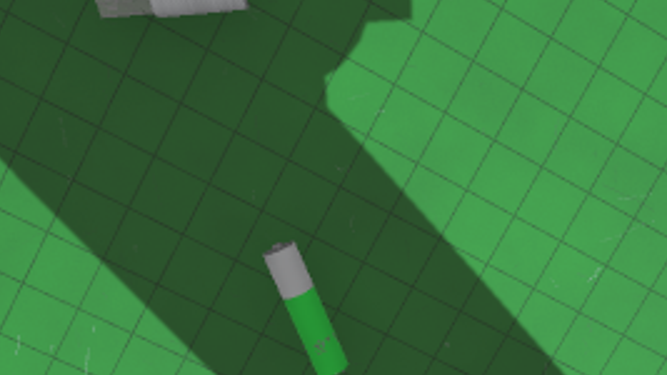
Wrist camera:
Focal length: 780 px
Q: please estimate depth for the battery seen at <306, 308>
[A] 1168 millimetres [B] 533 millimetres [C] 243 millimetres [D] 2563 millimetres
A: C
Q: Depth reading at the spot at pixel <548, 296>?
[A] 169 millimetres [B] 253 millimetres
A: B
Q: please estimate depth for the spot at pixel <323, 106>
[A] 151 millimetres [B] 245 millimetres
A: B
